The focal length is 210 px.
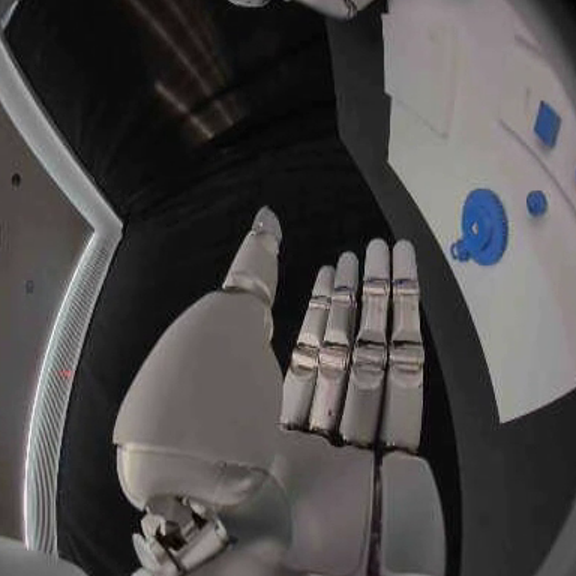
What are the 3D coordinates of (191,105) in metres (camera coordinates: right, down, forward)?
(-0.608, -0.995, 1.079)

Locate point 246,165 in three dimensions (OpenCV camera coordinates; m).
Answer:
(-0.286, -0.722, 1.389)

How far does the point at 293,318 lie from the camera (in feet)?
2.701

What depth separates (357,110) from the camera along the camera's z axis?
48.6cm

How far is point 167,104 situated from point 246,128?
57.1 cm

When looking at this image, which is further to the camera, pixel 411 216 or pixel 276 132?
pixel 276 132

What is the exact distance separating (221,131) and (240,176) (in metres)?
0.302

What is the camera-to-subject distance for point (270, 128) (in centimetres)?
127.3

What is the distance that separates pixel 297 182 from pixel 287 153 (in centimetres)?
29.7

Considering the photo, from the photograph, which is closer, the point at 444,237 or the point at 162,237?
the point at 444,237

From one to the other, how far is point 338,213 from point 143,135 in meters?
1.452

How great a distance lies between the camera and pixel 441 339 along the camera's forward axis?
0.977 feet

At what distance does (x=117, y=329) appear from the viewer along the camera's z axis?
105.6cm

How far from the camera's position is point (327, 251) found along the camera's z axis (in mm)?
921

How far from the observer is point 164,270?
1153 mm

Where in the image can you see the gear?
(482, 227)

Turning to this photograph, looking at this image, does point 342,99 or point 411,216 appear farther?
point 342,99

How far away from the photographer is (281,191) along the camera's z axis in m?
1.179
